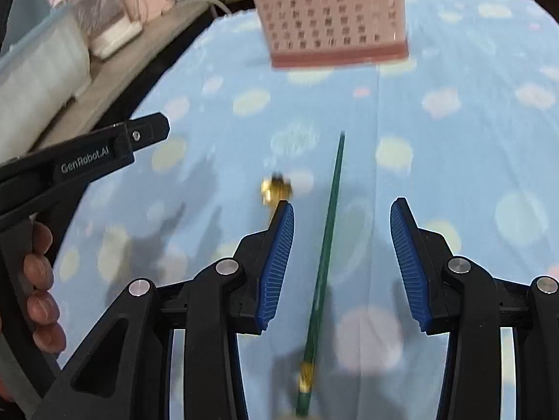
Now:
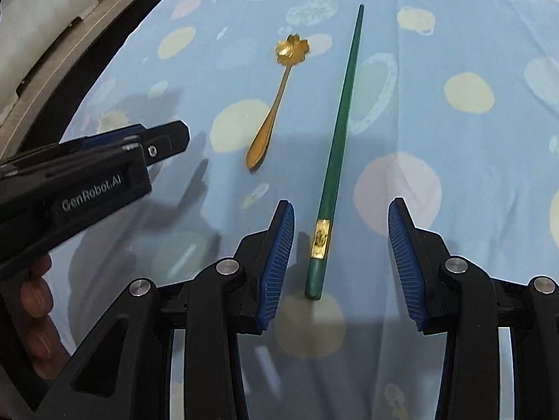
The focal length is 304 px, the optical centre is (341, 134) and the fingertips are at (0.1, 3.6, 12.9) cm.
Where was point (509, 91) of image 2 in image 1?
[477, 239]
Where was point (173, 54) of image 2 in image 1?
[166, 170]
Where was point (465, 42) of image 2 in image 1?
[441, 182]
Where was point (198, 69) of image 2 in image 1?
[191, 192]
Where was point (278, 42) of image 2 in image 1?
[263, 182]
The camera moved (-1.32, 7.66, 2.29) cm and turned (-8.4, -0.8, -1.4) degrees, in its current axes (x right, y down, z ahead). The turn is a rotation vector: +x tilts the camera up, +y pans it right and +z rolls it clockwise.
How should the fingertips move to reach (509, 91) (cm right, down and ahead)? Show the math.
Same point in image 1: (477, 239)
Lens distortion: too large to triangulate
Depth ≈ 18.0 cm
Right of the camera ≈ 11.3 cm
Down from the camera ≈ -2.9 cm
Offset = (right, down, depth) - fingertips = (11.3, -2.9, 18.0) - (0.1, 3.6, 12.9) = (11.2, -6.5, 5.1) cm
Between the fingers? no
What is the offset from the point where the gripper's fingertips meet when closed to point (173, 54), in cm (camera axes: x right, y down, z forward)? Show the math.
Same point in image 1: (166, 170)
Lens distortion: too large to triangulate
Depth ≈ 27.9 cm
Right of the camera ≈ -17.9 cm
Down from the camera ≈ -8.5 cm
Offset = (right, down, depth) - fingertips = (-17.9, -8.5, 27.9) - (0.1, 3.6, 12.9) = (-18.0, -12.1, 15.0) cm
Between the fingers? no
